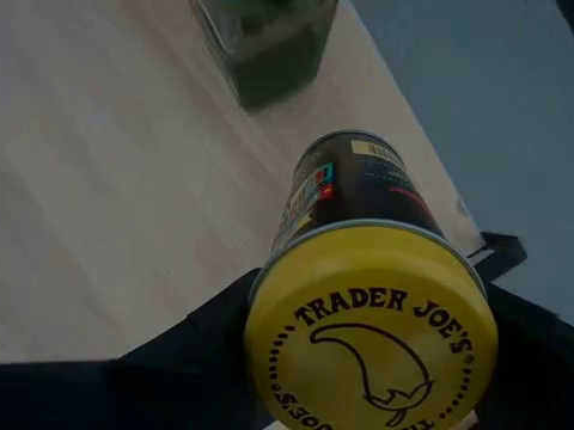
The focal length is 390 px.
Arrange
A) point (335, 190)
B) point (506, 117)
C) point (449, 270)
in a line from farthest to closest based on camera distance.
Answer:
1. point (506, 117)
2. point (335, 190)
3. point (449, 270)

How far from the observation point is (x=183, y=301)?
8.02 inches

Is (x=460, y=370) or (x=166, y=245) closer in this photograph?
(x=460, y=370)

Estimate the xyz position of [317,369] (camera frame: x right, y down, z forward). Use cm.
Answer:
(0.6, 2.8, 6.9)

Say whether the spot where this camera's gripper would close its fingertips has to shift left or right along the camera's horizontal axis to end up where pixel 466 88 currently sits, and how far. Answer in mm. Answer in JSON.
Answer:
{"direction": "right", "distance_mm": 518}

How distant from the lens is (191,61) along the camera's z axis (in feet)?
0.67

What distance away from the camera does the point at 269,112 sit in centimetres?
20.5

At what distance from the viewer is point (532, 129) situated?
1115 mm

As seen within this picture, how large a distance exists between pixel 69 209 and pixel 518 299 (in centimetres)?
20.2

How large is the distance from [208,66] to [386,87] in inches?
3.73

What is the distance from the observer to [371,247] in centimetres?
6.4

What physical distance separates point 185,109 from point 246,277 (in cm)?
13.3

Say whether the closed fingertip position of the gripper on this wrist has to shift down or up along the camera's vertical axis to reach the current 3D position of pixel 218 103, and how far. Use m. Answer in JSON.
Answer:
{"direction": "up", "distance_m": 0.077}

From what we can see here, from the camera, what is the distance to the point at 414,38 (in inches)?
43.73

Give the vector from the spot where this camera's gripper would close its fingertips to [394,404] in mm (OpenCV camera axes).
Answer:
(0, 17, -37)

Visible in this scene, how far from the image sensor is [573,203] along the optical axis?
1118 mm

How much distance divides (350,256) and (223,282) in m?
0.15

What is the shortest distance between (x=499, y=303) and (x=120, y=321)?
0.604 ft

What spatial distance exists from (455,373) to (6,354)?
0.22m

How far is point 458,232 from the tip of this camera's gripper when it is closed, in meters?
0.13

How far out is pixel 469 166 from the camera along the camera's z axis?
43.77 inches

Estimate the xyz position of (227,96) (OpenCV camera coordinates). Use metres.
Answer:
(-0.030, -0.062, 0.205)

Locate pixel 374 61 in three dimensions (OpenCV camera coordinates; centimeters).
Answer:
(4.8, -8.3, 20.7)

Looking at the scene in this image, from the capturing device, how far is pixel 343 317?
0.07 metres

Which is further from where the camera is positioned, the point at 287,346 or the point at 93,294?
the point at 93,294

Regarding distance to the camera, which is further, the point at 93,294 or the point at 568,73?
the point at 568,73

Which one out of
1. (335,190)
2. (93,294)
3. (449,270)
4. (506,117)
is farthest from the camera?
(506,117)
